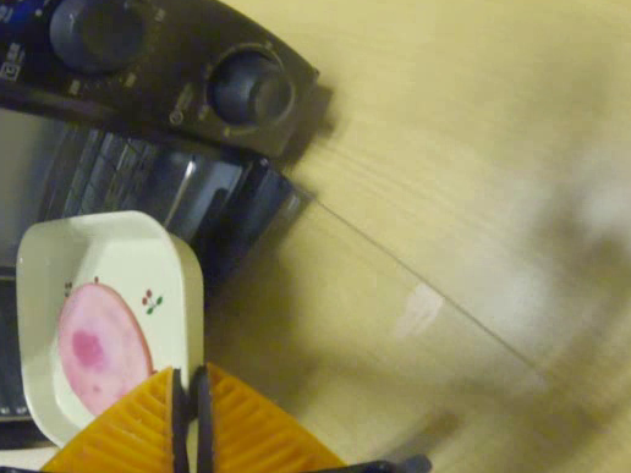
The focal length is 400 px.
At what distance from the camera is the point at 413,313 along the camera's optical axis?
0.182 m

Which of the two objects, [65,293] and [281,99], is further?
[65,293]

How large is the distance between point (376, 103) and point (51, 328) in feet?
0.793

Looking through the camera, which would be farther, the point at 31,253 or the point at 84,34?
the point at 31,253

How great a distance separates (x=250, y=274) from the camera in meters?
0.242

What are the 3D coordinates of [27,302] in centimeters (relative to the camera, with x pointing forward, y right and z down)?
(18.5, -16.8, 4.9)

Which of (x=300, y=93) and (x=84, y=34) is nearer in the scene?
(x=84, y=34)

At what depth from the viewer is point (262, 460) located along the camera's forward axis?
0.283 feet

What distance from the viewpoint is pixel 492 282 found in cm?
16.3

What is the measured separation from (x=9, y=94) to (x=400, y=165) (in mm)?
174

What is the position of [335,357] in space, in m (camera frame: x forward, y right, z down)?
(0.203, 0.014, 0.073)

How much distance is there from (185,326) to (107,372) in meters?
0.080

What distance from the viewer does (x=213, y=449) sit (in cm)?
8.8

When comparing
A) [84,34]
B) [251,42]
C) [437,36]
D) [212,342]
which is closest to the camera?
[84,34]

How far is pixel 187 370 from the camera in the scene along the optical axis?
129 mm

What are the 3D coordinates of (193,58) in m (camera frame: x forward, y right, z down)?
(0.131, -0.042, -0.078)

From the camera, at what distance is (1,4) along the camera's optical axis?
0.069 meters

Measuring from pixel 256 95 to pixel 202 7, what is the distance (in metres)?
0.046

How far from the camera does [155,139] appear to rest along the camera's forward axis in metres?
0.144

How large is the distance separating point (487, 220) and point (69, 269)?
0.221 meters

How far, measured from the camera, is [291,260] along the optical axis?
22.6cm

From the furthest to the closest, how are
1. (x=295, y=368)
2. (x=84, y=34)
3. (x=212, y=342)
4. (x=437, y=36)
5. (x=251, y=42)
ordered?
(x=212, y=342), (x=295, y=368), (x=437, y=36), (x=251, y=42), (x=84, y=34)

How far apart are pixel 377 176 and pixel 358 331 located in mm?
89
